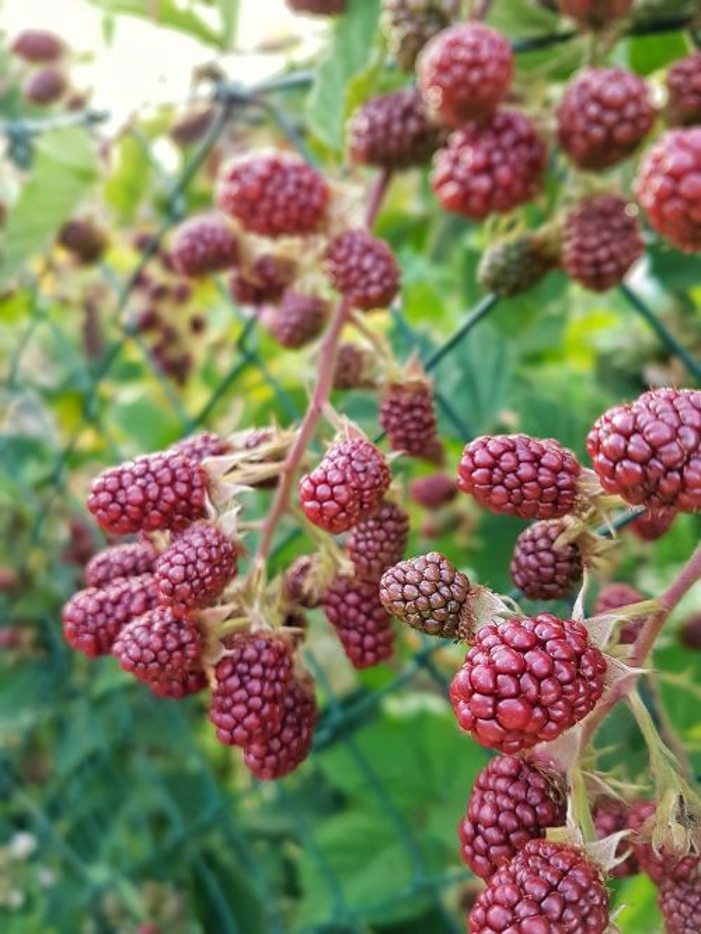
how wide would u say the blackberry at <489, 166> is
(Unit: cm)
The blackberry at <489, 166> is approximately 1.8 cm in width.

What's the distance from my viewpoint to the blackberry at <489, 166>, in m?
The blackberry at <489, 166> lies at roughly 0.290 m from the camera.

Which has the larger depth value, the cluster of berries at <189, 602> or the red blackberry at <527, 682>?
Out of the cluster of berries at <189, 602> and the red blackberry at <527, 682>, the one further from the camera is the cluster of berries.

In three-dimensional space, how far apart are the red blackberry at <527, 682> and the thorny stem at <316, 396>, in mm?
From the red blackberry at <527, 682> to the thorny stem at <316, 396> it is 90 mm.

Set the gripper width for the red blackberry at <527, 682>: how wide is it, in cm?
The span of the red blackberry at <527, 682> from edge to edge is 1.6 cm.

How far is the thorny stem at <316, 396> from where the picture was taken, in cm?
Relative to the camera, the thorny stem at <316, 396> sits at a depth of 27.4 cm.

